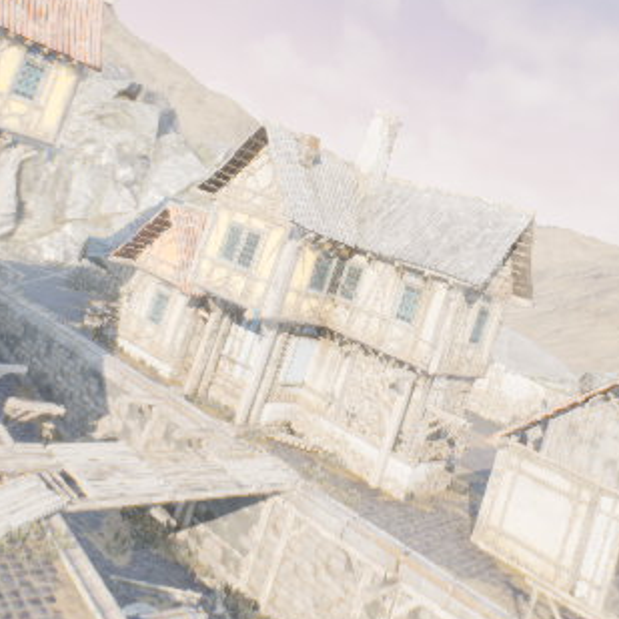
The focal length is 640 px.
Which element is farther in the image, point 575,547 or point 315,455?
point 315,455

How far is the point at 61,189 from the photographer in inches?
2182

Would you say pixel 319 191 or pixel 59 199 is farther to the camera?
pixel 59 199

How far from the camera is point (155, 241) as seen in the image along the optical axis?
2749cm

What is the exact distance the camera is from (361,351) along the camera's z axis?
74.5 feet

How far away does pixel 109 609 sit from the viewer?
11.9 metres

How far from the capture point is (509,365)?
41.9 meters

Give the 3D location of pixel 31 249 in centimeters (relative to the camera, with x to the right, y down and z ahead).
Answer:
(-2194, -525, 5380)

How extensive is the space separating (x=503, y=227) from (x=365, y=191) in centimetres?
577

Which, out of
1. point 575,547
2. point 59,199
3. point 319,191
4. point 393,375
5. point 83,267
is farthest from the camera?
point 59,199

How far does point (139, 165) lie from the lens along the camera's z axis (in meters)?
57.1

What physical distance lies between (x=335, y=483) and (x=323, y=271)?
263 inches

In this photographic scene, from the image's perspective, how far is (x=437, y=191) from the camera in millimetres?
23166

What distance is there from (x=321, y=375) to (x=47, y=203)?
132 feet

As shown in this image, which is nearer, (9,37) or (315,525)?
(315,525)

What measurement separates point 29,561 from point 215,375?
12.1 meters

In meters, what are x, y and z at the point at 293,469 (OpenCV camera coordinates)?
(-0.34, 4.50, 20.08)

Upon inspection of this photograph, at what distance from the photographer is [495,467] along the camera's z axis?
19.3 metres

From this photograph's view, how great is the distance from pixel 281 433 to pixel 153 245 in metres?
9.90

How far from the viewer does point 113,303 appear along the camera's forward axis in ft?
102

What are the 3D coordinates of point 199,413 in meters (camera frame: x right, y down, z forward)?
(-3.47, 3.20, 22.45)

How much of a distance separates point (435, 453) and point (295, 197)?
9894mm

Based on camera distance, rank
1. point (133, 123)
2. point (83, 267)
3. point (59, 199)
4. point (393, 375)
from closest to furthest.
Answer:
point (393, 375) → point (83, 267) → point (59, 199) → point (133, 123)
